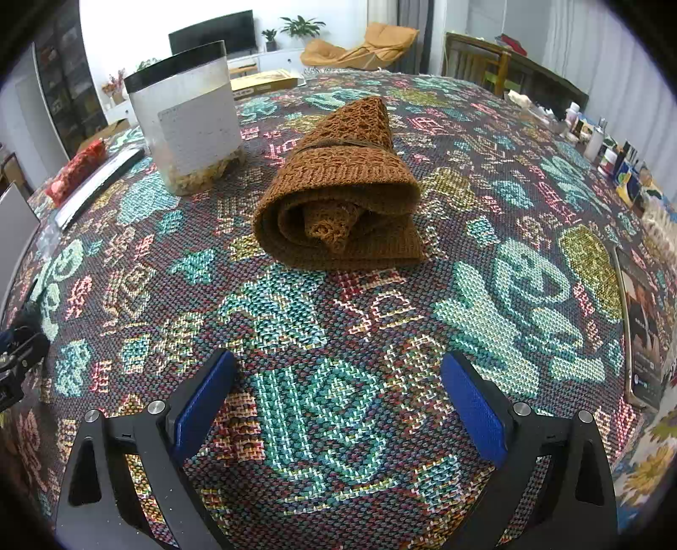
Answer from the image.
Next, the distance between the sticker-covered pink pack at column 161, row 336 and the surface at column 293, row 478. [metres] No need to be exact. sticker-covered pink pack not found
Can the camera see the rolled brown knit right now? (yes/no) yes
If I'm looking through this camera, how far away is the surface at column 176, row 248 (metres)? No need to be exact. 0.14 m
the depth at the surface at column 330, row 356 (metres)? No need to be exact. 0.11 m
